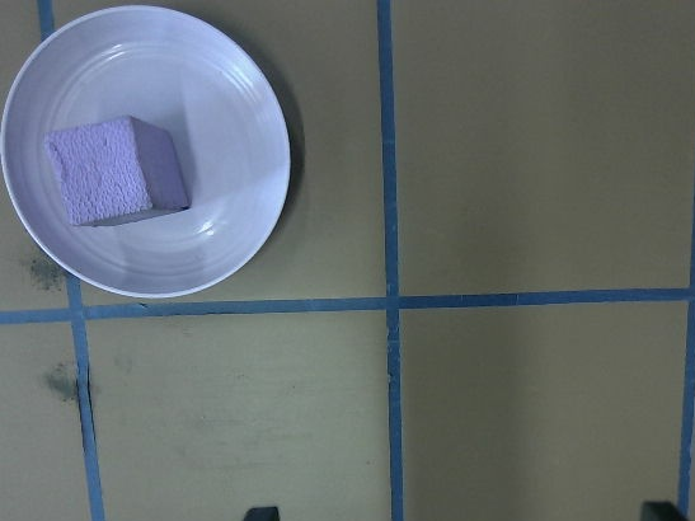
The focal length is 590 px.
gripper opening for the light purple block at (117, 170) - 8 cm.
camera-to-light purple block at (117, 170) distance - 37 cm.
